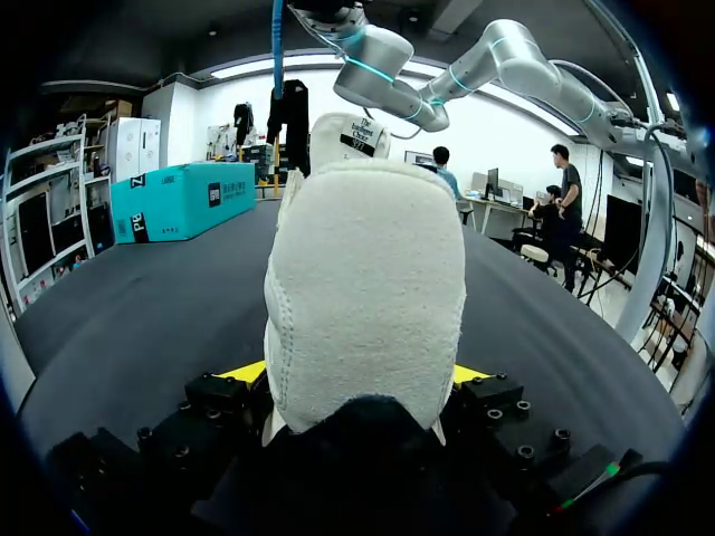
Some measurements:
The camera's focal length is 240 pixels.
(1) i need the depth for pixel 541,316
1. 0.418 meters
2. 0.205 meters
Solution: 2
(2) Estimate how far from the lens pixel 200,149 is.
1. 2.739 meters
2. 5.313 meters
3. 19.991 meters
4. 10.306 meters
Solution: 1
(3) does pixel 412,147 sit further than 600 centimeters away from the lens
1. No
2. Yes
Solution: 1
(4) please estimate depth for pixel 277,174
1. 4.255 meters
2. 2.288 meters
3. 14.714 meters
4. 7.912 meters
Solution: 2
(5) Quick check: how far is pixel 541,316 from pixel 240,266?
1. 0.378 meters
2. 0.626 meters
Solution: 1
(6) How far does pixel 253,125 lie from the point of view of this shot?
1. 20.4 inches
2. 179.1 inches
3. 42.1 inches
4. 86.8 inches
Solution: 4
